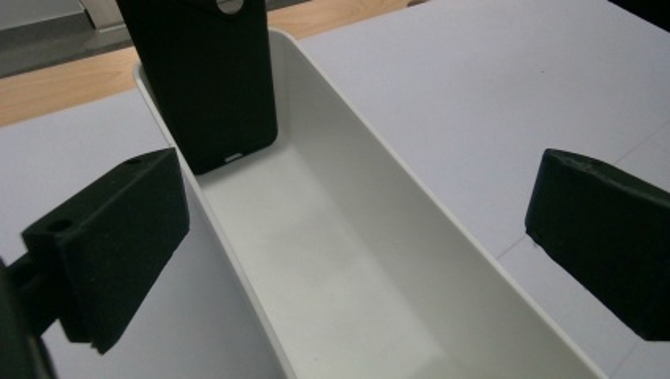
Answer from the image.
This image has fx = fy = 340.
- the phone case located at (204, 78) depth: 21 cm
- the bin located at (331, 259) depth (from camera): 24 cm
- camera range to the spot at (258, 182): 27 cm
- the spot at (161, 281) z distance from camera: 22 cm
